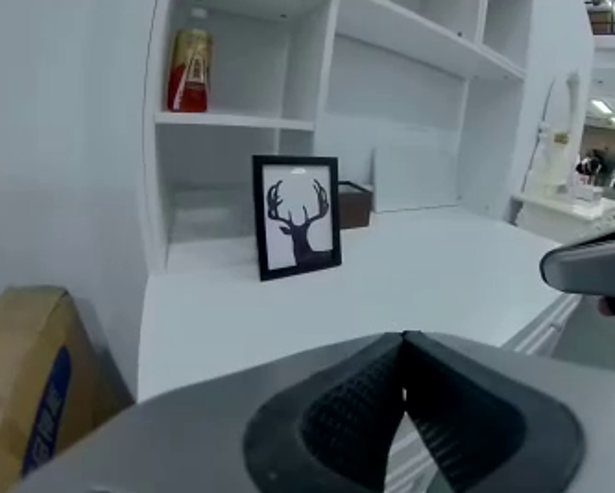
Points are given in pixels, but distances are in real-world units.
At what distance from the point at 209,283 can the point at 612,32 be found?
16.689 feet

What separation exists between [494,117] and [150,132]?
3.232ft

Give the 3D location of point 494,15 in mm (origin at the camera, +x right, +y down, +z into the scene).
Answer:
(605, -809, 611)

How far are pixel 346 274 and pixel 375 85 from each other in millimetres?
572

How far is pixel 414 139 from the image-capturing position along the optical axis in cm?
84.2

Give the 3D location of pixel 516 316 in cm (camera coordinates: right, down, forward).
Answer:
(33.6, 13.5, 38.3)

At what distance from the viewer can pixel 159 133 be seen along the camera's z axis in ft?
1.393

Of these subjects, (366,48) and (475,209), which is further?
(475,209)

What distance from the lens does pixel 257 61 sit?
22.81 inches

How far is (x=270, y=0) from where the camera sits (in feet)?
1.395

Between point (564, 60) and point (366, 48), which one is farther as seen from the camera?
point (564, 60)

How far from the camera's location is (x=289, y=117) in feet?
1.943

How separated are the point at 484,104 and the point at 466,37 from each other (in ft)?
1.166

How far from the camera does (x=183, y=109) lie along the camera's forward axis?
1.501ft

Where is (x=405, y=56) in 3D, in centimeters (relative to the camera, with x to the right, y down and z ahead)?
(27.4, -58.9, 69.6)

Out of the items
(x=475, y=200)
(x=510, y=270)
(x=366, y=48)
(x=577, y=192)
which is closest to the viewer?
(x=510, y=270)

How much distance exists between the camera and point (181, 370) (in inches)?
12.56

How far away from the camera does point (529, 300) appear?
41.9 cm

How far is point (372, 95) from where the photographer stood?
72.7 cm

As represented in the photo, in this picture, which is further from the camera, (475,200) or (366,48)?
(475,200)

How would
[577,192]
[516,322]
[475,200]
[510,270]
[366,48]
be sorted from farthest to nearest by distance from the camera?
[577,192] → [475,200] → [366,48] → [510,270] → [516,322]

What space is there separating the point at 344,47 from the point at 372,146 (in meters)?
0.307

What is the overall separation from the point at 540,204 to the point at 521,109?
0.730 m
